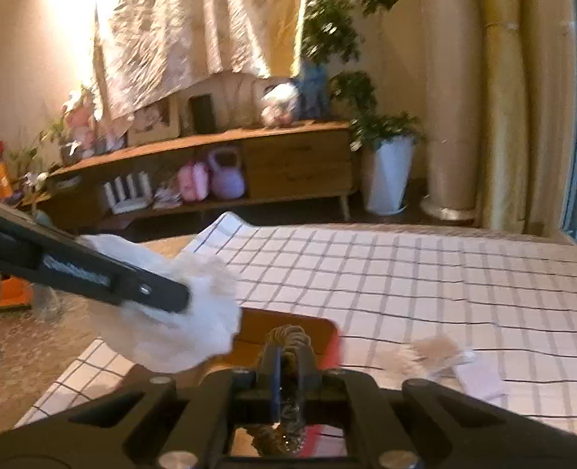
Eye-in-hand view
Let me know whether point (318, 396) is farther from the camera than 0.2 ft. Answer yes or no.
yes
Could you tell me how far apart point (400, 195) and point (261, 2) really are? (Unit: feet)
4.1 ft
nearer the camera? point (535, 363) or point (501, 198)
point (535, 363)
Is point (434, 34) in front of point (194, 350), as seen from the camera? Answer yes or no.
no
